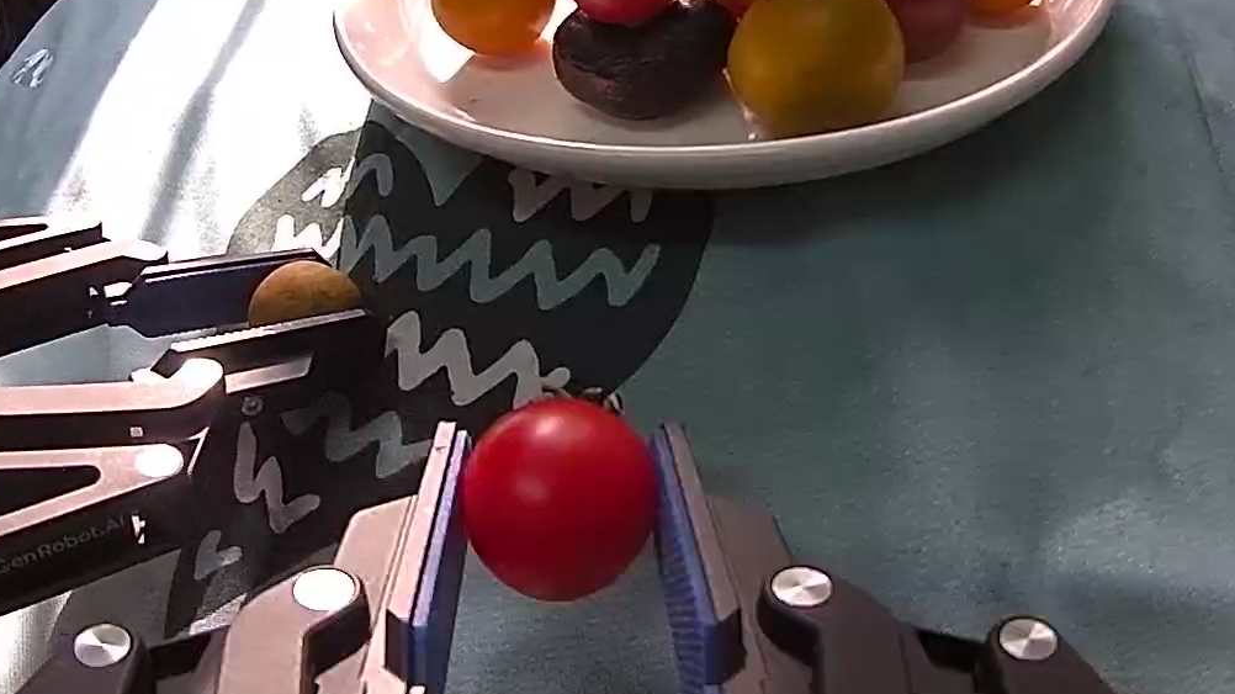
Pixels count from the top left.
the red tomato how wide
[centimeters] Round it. About 3 cm, judging by the image.
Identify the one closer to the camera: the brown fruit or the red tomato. The red tomato is in front.
